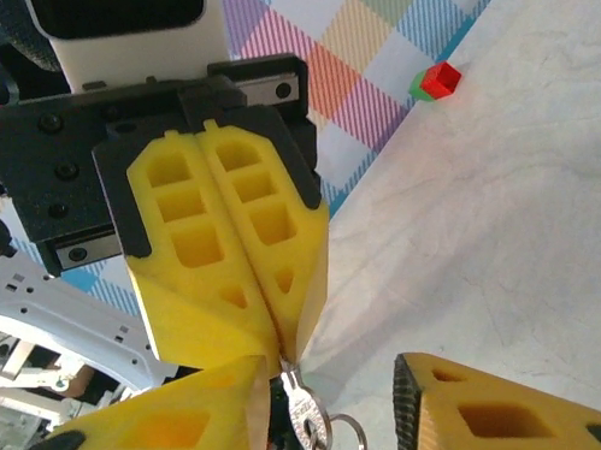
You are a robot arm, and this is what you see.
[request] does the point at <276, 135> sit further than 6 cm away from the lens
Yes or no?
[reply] yes
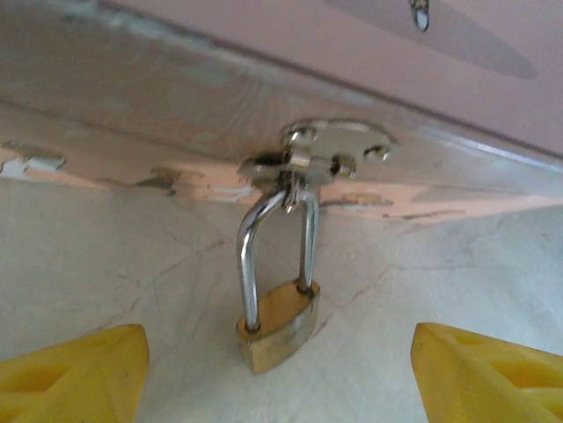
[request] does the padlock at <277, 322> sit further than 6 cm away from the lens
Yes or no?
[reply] yes
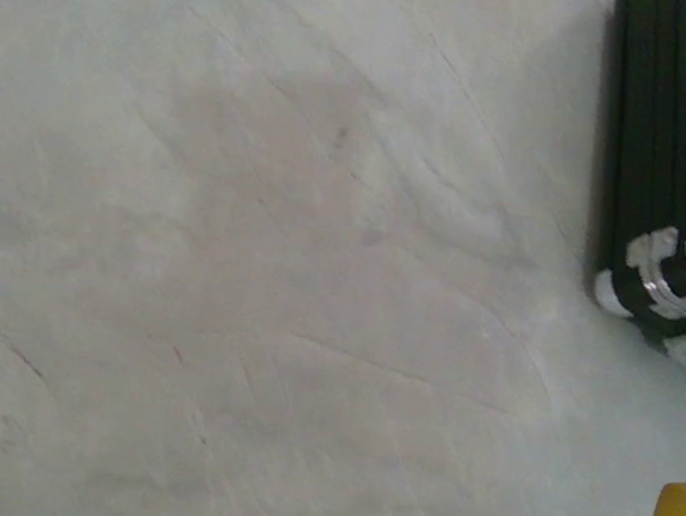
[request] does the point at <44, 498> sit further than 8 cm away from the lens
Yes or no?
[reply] yes
